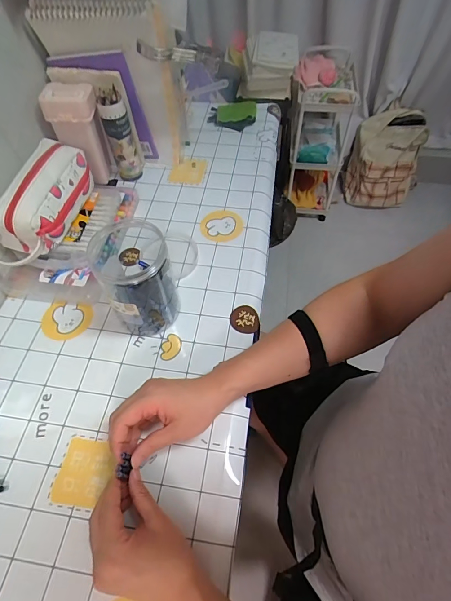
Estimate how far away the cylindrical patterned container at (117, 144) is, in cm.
68.0
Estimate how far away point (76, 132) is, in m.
0.64
